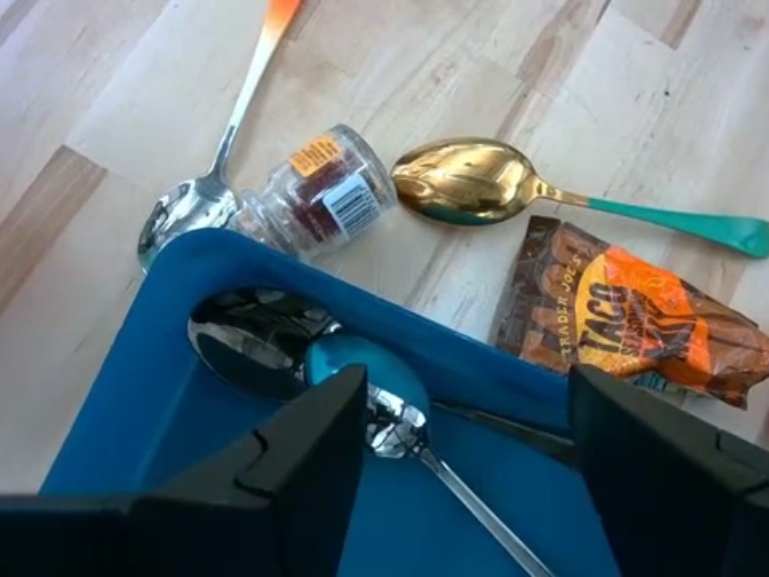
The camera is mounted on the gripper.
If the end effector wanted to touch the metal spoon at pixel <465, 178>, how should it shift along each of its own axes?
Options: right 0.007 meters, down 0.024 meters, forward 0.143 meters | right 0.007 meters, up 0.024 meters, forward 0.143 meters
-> right 0.007 meters, up 0.024 meters, forward 0.143 meters
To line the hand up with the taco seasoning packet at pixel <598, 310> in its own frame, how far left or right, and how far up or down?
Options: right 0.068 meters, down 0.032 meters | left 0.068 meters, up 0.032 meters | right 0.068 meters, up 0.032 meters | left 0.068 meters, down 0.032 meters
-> right 0.068 meters, down 0.032 meters
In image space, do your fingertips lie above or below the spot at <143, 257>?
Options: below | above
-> below
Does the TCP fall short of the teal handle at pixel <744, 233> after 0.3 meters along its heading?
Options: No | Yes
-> No
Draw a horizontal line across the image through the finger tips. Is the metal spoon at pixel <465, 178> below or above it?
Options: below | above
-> above
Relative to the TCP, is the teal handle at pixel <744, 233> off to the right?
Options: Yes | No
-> Yes
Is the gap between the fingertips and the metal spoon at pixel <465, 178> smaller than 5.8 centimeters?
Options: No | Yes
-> No
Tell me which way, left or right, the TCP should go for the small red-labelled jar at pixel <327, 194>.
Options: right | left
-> left
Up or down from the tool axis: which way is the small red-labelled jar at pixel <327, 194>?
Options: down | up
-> up
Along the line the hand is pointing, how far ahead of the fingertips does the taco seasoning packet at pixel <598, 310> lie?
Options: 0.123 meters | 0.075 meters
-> 0.123 meters
